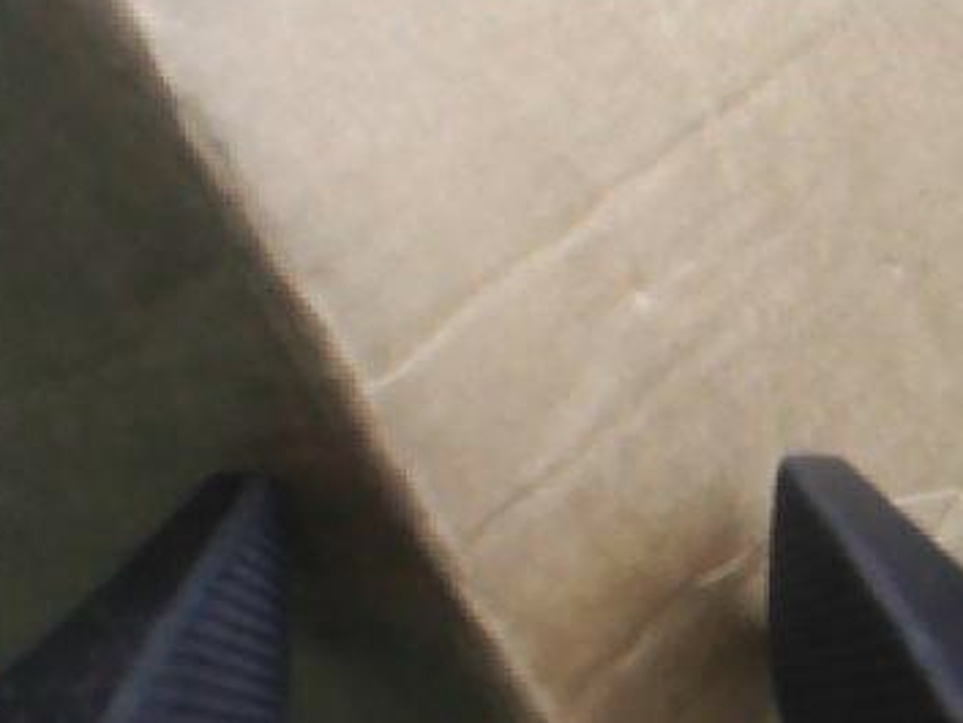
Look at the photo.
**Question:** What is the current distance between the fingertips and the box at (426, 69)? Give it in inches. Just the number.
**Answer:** 1.8

